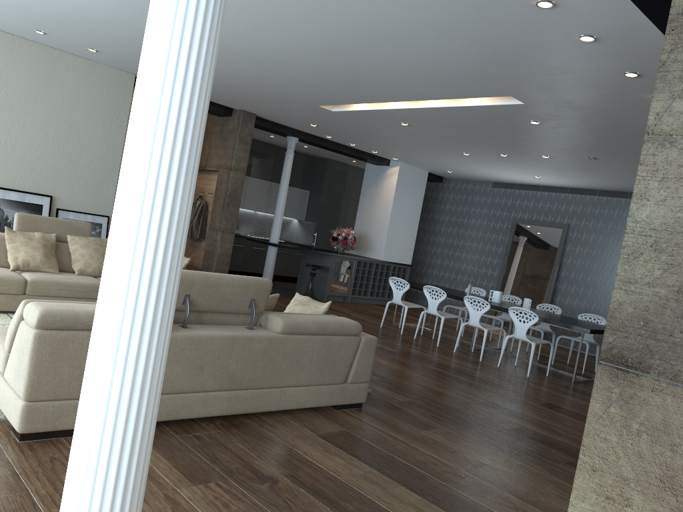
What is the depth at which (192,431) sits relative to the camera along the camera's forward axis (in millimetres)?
3612

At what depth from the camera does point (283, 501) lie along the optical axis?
9.58ft

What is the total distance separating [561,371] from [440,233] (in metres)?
5.72

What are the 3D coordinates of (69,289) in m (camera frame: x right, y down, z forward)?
(-2.73, 0.33, 5.93)

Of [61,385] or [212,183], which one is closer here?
[61,385]

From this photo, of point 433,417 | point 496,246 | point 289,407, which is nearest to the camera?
point 289,407

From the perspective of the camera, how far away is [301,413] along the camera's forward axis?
433 centimetres

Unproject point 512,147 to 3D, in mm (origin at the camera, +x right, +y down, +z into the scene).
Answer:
(2439, -1555, 8432)

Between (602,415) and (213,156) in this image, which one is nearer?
(602,415)

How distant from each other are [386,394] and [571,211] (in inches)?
293

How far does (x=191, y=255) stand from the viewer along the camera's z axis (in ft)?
34.0

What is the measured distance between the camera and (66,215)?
7.89 metres

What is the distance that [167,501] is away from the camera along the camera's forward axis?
2.72m

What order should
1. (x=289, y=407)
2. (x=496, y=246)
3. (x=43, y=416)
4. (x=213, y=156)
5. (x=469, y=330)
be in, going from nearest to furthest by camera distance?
(x=43, y=416), (x=289, y=407), (x=213, y=156), (x=469, y=330), (x=496, y=246)

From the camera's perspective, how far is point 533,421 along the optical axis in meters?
5.33

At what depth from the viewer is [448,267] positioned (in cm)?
1319

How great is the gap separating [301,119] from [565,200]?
5446 mm

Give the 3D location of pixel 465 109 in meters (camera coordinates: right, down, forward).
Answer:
(1.41, -1.68, 6.74)

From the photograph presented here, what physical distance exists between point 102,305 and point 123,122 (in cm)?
761

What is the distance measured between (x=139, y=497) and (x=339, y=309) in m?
9.14

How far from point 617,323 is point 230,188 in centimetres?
769

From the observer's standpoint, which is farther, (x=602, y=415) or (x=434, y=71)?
(x=434, y=71)

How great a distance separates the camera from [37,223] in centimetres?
631
